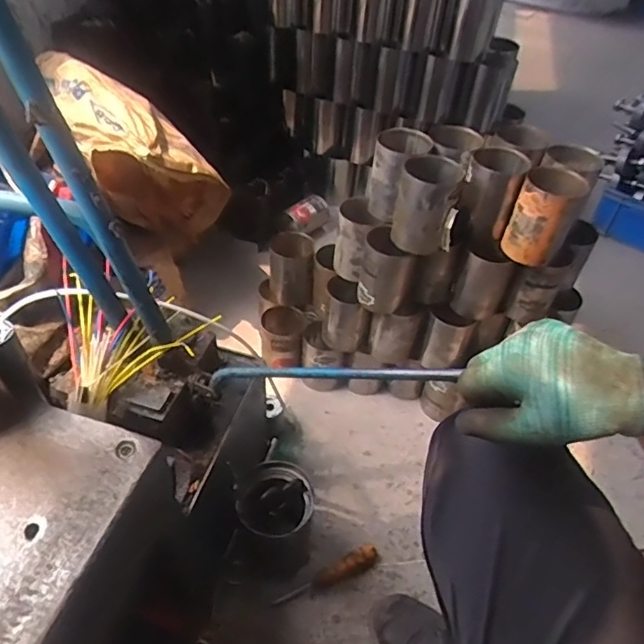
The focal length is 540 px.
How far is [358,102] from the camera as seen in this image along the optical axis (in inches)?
57.47

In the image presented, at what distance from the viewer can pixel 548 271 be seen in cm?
87.9

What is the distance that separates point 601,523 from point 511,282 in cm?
51.8

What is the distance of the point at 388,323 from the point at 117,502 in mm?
598

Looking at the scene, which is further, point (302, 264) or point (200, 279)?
point (200, 279)

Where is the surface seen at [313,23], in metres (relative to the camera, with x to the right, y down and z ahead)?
(-0.022, -0.768, 1.387)

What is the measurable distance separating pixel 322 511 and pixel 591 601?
57.1 cm

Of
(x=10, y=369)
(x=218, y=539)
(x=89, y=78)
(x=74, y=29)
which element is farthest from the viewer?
(x=74, y=29)

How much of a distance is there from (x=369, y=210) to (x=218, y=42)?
0.68 metres

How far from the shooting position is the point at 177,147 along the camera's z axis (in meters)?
1.06

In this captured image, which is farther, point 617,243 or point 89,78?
point 617,243

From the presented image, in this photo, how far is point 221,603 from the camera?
839 mm

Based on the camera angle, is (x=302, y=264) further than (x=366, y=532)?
Yes

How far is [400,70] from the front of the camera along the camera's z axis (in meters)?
1.38

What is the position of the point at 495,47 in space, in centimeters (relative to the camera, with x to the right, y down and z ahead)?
(42.3, -67.0, 131.8)

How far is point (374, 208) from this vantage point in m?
0.95

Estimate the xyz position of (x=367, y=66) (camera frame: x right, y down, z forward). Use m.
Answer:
(0.119, -0.665, 1.402)

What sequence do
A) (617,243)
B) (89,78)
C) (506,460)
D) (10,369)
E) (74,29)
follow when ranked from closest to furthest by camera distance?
(506,460) → (10,369) → (89,78) → (74,29) → (617,243)

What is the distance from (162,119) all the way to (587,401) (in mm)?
1035

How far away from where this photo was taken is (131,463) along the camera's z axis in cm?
52.7

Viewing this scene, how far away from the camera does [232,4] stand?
4.323ft

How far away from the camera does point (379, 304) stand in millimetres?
954

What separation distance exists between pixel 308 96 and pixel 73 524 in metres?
1.28
